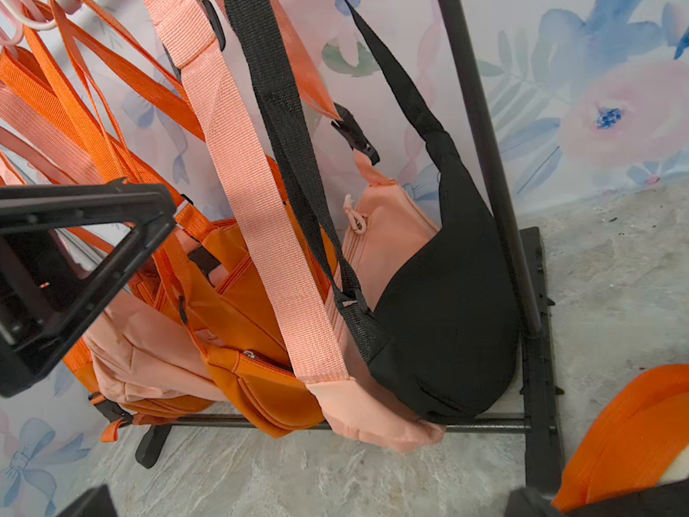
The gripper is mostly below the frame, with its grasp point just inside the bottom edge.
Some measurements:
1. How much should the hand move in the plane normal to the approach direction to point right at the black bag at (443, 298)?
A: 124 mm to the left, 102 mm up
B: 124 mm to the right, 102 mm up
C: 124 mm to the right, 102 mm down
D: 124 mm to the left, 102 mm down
C
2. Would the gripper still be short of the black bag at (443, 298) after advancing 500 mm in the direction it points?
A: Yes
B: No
B
